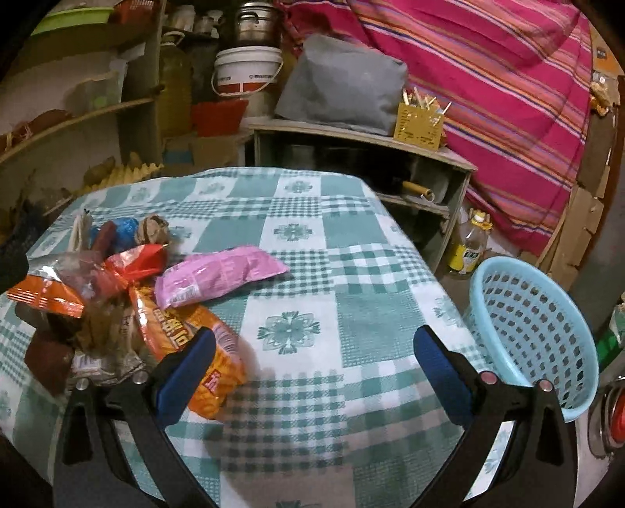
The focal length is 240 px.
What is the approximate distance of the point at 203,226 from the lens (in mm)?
306

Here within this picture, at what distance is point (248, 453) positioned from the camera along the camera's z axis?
0.345 feet

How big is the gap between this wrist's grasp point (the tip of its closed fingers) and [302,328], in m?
0.07

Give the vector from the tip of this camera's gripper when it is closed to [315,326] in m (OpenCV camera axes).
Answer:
(0.001, 0.021, 0.063)

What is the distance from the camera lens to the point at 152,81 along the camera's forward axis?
51.7 centimetres

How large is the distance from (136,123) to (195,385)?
3.255 ft

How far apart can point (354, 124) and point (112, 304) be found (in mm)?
836

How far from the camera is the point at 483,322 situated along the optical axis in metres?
0.17

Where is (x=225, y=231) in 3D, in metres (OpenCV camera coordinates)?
(-0.115, -0.033, 0.300)

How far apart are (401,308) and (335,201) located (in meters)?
0.23

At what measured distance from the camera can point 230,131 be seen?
0.74m

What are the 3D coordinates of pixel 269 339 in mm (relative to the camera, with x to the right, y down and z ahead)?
(-35, 65, 179)

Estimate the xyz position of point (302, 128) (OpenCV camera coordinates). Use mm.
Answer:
(-37, -412, 697)

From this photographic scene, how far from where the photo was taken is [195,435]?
108mm

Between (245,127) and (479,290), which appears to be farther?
(245,127)

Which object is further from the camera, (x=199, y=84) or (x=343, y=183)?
(x=199, y=84)

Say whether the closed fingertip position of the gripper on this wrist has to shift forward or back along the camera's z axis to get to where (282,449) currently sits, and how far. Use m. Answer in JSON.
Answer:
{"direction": "back", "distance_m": 0.018}

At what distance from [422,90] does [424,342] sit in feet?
3.61

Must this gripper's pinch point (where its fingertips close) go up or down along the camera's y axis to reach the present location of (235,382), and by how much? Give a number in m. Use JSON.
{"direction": "down", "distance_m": 0.036}

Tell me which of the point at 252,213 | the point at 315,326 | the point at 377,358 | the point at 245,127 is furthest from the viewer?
the point at 245,127

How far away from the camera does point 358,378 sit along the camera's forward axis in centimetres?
15.6

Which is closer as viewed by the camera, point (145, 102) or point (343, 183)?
point (343, 183)

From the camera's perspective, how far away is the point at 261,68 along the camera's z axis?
73.8 cm

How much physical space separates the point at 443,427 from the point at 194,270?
240mm

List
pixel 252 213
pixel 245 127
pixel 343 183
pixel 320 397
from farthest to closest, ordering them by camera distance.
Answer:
pixel 245 127
pixel 343 183
pixel 252 213
pixel 320 397

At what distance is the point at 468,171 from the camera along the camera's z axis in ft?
2.07

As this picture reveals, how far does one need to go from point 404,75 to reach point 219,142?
2.152 ft
